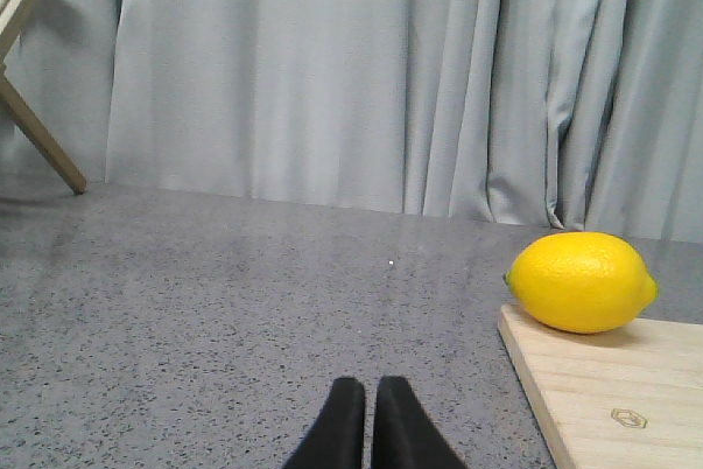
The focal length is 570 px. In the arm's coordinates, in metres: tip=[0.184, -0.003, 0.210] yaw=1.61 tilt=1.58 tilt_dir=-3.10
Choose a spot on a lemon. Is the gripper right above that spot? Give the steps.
Lemon: pixel (581, 282)
Spot straight below the gripper: below the picture
Gap right in the picture ≈ 0.137 m
Gap up in the picture ≈ 0.229 m
Picture right, in the arm's axes = (cos(yaw), sin(yaw)) = (cos(1.61), sin(1.61)) = (-0.039, 0.999)
Picture up, in the arm's axes = (-sin(yaw), cos(yaw)) = (-0.999, -0.039)
Move = gap right × picture right + gap up × picture up = 0.137 × (-0.039, 0.999) + 0.229 × (-0.999, -0.039) = (-0.234, 0.128) m
Target = tip + move = (0.184, -0.003) + (-0.234, 0.128) = (-0.050, 0.125) m
Distance to move = √((-0.234)² + 0.128²) = 0.267 m
Lined up (within 0.02 m)? 0.267 ≥ 0.02, so no
